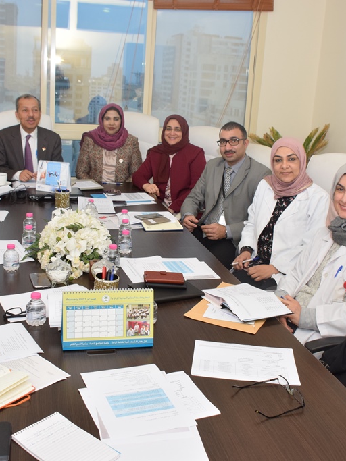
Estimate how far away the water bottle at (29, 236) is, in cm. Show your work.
Edges: (29, 224), (26, 249)
Real size across the view ~ 11.5 cm
Size in the image = sqrt((29 - 26)**2 + (249 - 224)**2) = 25 px
Focal length ~ 520 px
Distance from the camera = focal length * real size / size in the image = 520 * 11.5 / 25 = 239.2 cm
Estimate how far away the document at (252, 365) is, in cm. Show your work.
Edges: (192, 358), (297, 368)
Real size across the view ~ 30.7 cm
Size in the image = sqrt((297 - 192)**2 + (368 - 358)**2) = 105 px
Distance from the camera = focal length * real size / size in the image = 520 * 30.7 / 105 = 152.0 cm
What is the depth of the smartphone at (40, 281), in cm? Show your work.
Edges: (30, 280), (49, 280)
Real size across the view ~ 7.4 cm
Size in the image = 49 - 30 = 19 px
Distance from the camera = focal length * real size / size in the image = 520 * 7.4 / 19 = 202.5 cm
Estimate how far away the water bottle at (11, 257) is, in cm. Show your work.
Edges: (11, 243), (11, 271)
Real size across the view ~ 11.5 cm
Size in the image = 271 - 243 = 28 px
Distance from the camera = focal length * real size / size in the image = 520 * 11.5 / 28 = 213.6 cm
